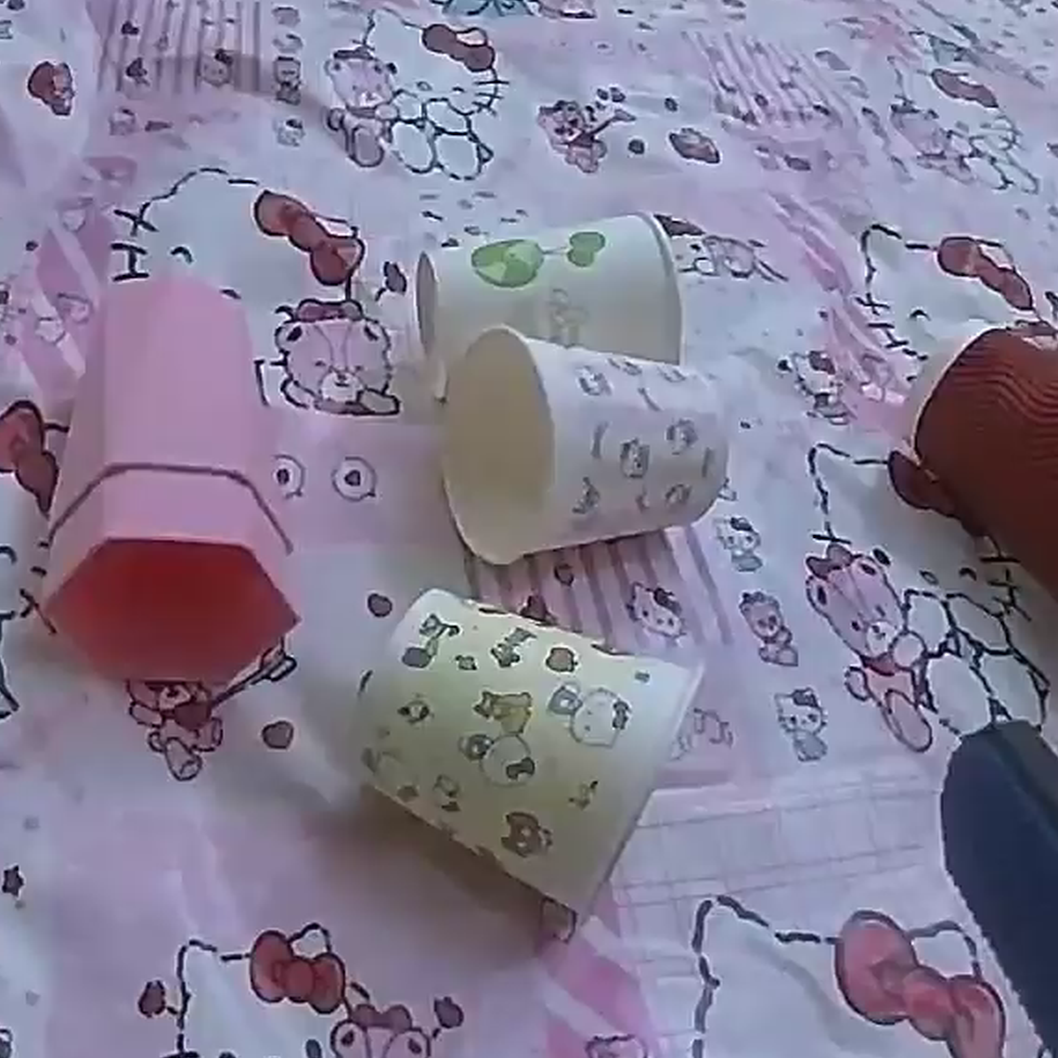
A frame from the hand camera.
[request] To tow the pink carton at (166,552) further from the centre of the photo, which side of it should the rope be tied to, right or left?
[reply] Left
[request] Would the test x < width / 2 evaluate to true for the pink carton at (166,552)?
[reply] Yes
